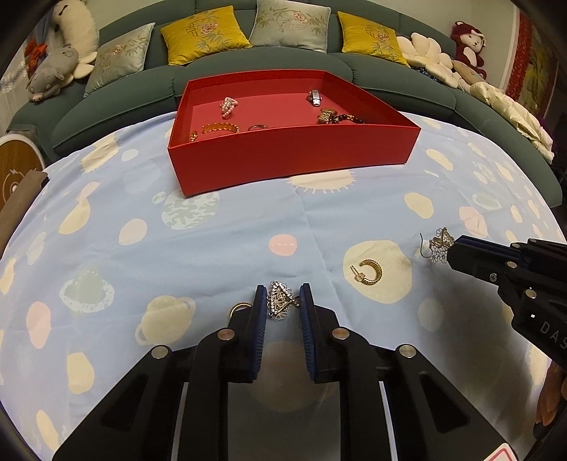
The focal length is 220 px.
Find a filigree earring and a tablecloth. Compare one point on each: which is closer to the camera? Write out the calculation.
Filigree earring: at (280, 304), depth ≈ 12.4 cm
Tablecloth: at (220, 248), depth ≈ 14.6 cm
Depths: 12.4 < 14.6
Answer: filigree earring
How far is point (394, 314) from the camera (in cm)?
12.2
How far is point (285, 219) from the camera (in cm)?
16.2
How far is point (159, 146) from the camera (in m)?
0.225
